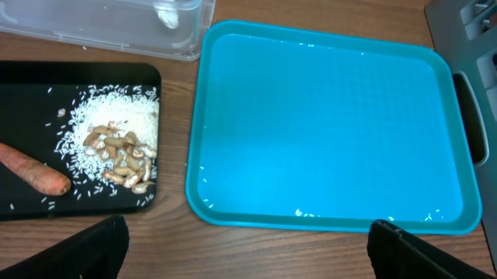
Is the tool tip left of the carrot seen at [47, 180]? no
How far is the fingertip position from the black tray seen at [29, 105] in millimeters? Roughly is fine. ~371 millimetres
Please find the distance between the teal tray seen at [328, 146] and the gripper's fingertips. I need it in millimeters. Roughly is fine. ~295 millimetres
